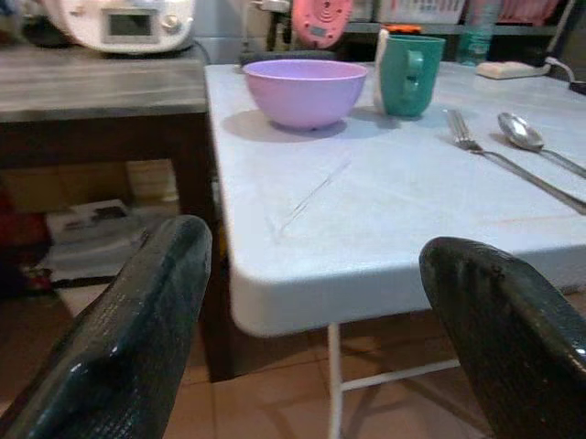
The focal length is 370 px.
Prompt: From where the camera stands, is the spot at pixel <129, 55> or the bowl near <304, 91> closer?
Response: The bowl near <304, 91>.

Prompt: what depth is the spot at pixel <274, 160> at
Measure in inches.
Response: 14.4 in.

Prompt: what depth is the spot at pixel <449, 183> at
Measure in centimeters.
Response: 32.5 cm.

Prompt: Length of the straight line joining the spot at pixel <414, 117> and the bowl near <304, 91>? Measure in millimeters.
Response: 187 mm.

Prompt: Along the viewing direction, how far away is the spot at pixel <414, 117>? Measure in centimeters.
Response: 49.4 cm.

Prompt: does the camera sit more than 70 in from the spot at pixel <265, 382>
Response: No.

